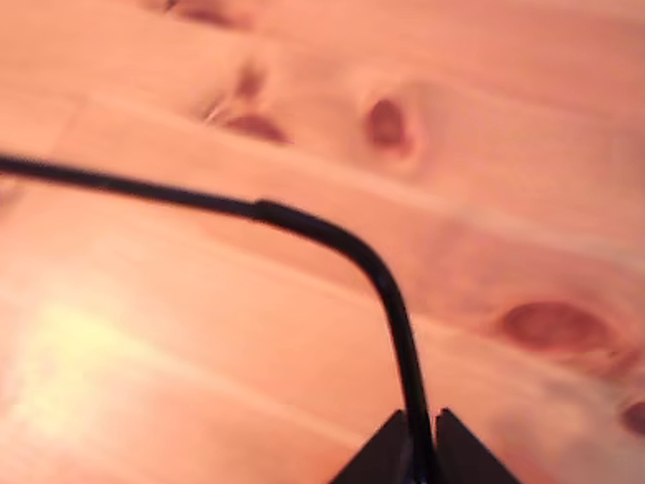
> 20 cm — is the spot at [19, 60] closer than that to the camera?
No.
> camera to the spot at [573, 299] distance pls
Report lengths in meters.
0.249 m.
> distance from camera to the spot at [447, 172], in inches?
11.3 in.
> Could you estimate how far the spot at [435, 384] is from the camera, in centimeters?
25.2 cm.
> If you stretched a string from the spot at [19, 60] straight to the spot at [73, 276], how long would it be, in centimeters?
13.3 cm.
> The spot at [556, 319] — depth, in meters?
0.247 m.
